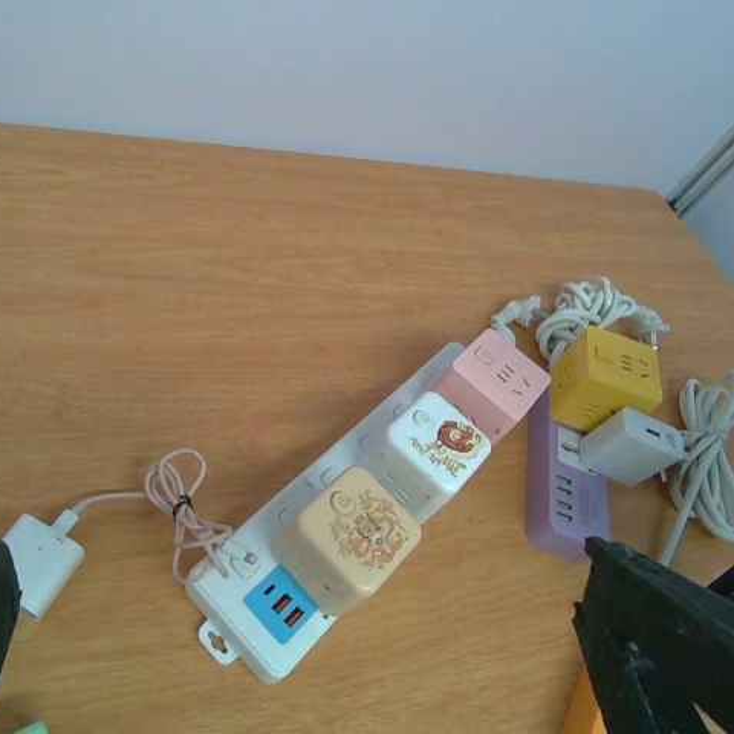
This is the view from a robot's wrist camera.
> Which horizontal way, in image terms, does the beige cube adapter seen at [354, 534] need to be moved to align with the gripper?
left
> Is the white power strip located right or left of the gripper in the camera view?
left
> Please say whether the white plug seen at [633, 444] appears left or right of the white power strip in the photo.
right
